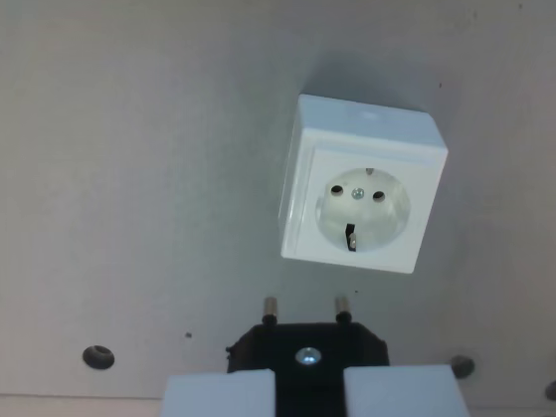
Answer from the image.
How far does the surface at (136, 199) lie from the point of view of this shot?
1) 299 mm 2) 152 mm
1)
Give me the range from the camera to the surface at (161, 279).
1) 318 mm 2) 479 mm 3) 211 mm
1)
farther from camera: the surface at (338, 197) than the surface at (25, 222)?
1) No 2) Yes
1)
How far does the camera sit from the surface at (303, 61)?
1) 269 mm 2) 385 mm 3) 790 mm 4) 551 mm
1)
From where this photo was taken, how far away is the surface at (81, 38)?
1) 147 mm 2) 266 mm
2)
